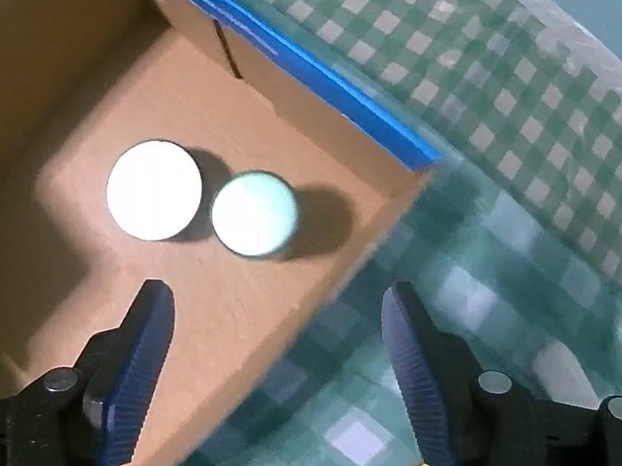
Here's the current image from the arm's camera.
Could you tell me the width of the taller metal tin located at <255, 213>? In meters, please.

Around 0.042 m across.

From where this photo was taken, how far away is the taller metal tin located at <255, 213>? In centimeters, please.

I'd say 22.3 cm.

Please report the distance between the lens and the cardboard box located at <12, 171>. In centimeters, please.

It's about 30.4 cm away.

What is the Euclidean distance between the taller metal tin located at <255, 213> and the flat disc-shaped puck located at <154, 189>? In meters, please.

About 0.075 m, straight-line.

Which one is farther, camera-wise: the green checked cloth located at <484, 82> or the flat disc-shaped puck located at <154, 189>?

The more distant is the green checked cloth.

